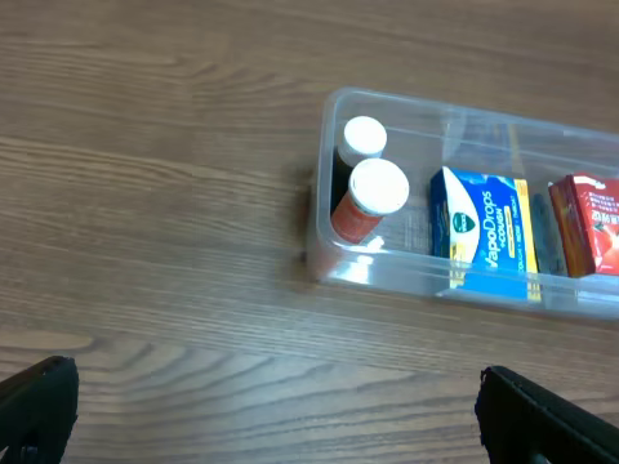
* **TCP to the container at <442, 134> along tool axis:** 27 cm.
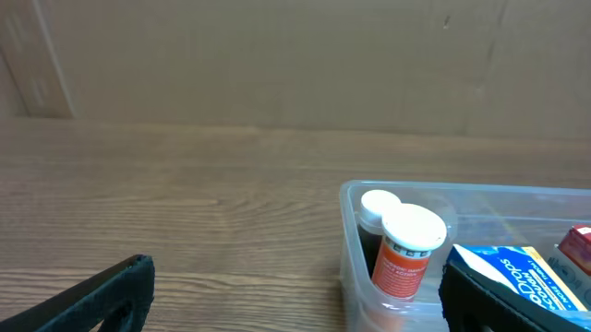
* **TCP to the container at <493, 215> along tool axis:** 16 cm.
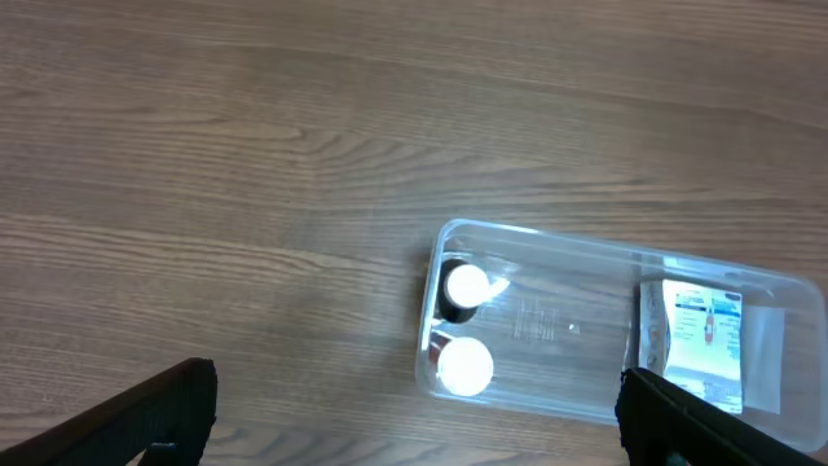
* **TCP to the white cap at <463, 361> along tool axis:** 12 cm.
